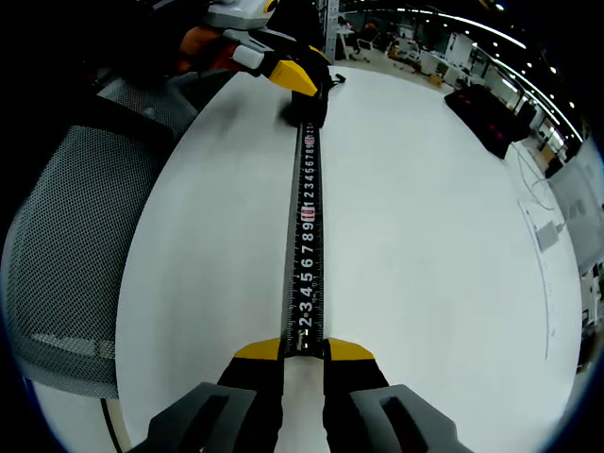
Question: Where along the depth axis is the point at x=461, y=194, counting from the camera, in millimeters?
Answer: Roughly 182 mm

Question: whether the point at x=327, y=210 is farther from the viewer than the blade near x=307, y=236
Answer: Yep

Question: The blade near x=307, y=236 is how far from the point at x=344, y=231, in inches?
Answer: Roughly 1.5 in

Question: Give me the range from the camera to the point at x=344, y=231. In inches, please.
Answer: Roughly 6.3 in

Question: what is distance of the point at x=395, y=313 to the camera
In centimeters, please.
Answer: Roughly 13.2 cm

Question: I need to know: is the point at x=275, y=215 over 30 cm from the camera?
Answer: Nope

